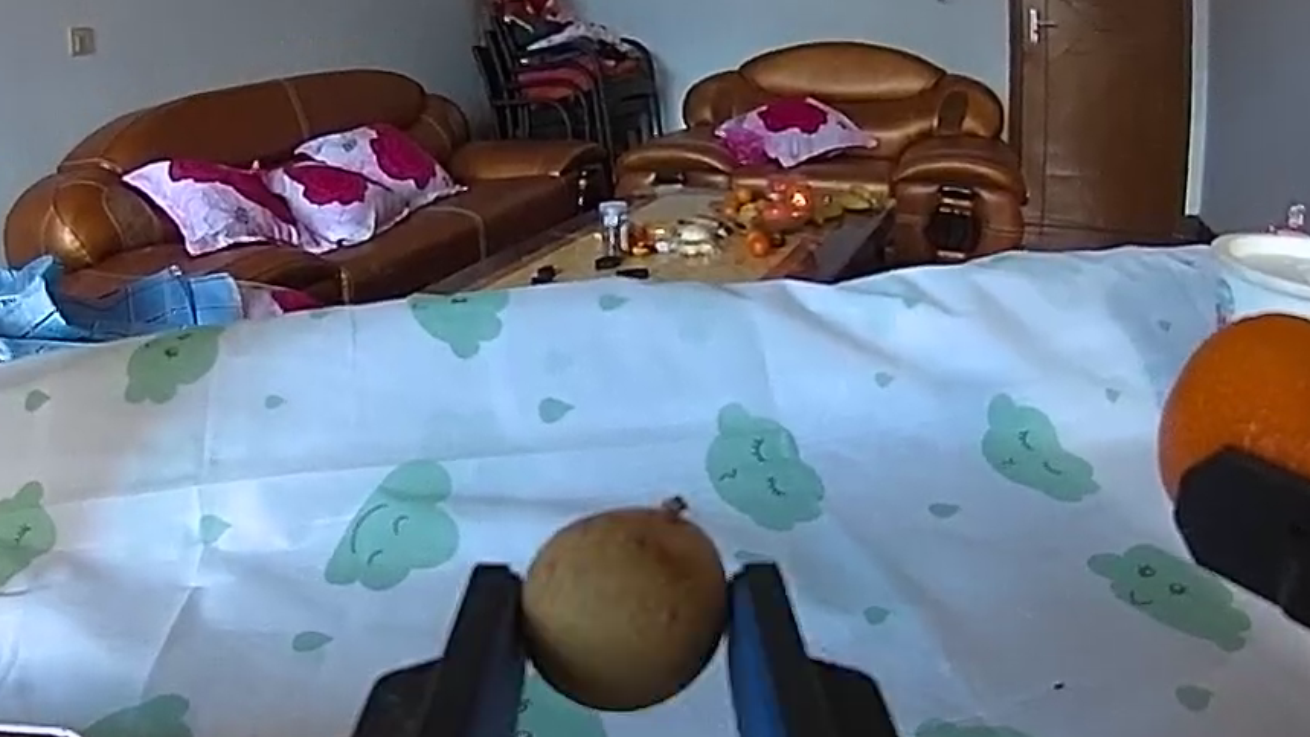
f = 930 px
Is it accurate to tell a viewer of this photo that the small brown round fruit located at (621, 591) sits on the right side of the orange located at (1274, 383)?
no
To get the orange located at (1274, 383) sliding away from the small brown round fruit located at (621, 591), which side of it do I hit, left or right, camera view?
left
